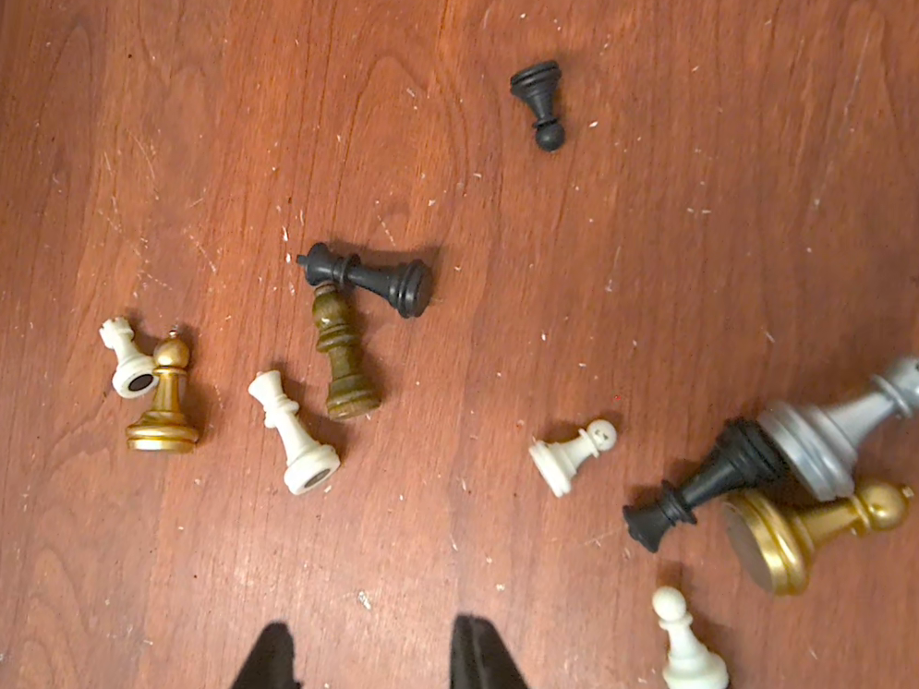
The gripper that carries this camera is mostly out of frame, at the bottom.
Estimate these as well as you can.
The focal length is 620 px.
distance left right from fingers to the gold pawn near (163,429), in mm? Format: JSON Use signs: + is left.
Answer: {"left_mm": 78}
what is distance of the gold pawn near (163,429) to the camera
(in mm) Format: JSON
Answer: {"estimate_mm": 217}
